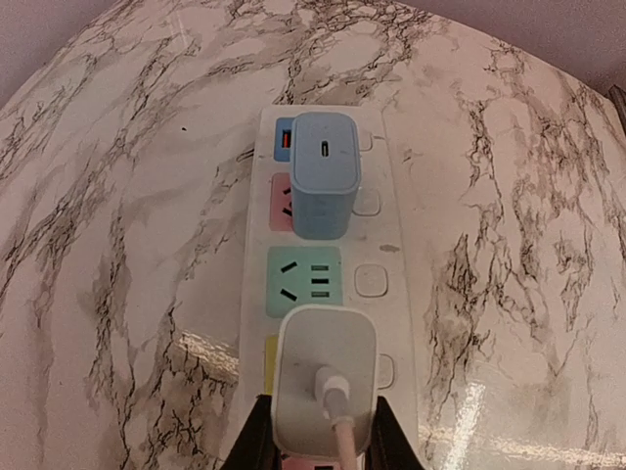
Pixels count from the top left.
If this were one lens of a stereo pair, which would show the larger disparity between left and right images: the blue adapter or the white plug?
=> The white plug.
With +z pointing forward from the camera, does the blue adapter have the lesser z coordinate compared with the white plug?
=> No.
